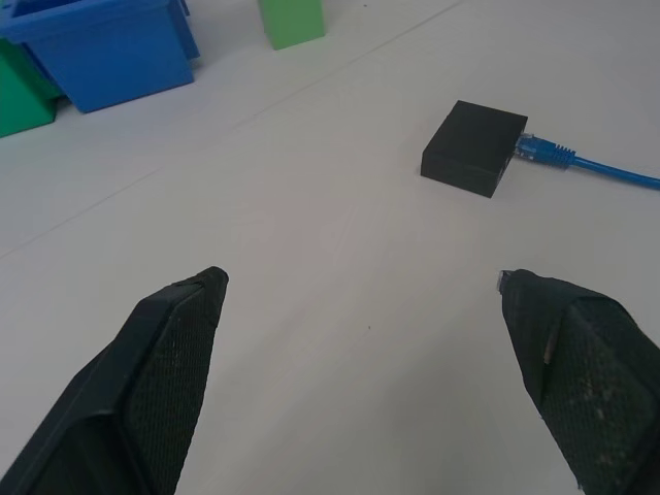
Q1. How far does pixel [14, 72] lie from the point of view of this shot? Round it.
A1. 32 cm.

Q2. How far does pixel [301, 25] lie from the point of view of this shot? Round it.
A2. 38 cm.

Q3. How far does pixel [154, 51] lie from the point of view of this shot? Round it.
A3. 33 cm.

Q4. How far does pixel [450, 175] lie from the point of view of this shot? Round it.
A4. 25 cm.

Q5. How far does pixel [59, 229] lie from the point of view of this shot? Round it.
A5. 27 cm.

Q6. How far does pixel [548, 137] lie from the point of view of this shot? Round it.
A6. 27 cm.

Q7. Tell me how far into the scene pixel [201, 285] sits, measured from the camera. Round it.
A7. 9 cm.

